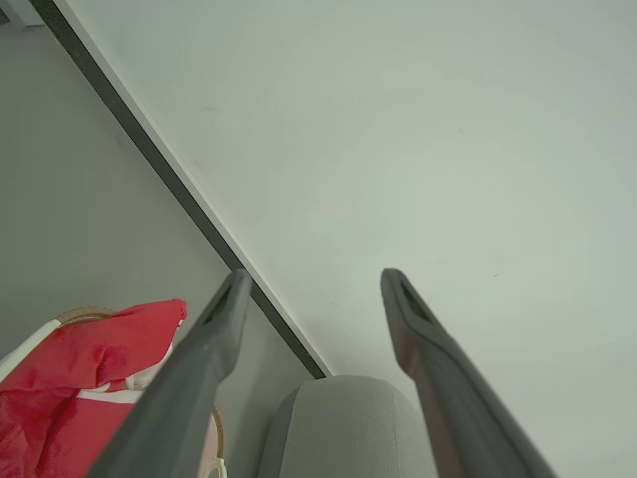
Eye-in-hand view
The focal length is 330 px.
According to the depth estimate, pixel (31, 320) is 40.9 cm from the camera.
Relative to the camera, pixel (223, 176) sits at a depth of 71.1 cm.
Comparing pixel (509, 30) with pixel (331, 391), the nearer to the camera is pixel (509, 30).
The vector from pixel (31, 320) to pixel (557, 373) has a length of 120.5 cm.
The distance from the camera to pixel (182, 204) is 75.6 cm.
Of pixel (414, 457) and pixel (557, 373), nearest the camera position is pixel (414, 457).
